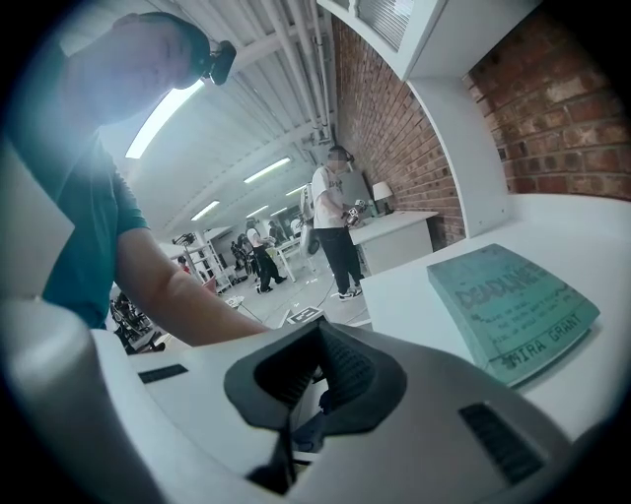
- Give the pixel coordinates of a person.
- 332,220
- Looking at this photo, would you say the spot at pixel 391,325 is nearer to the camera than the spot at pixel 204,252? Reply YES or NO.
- YES
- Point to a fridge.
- I can't find the fridge in this picture.
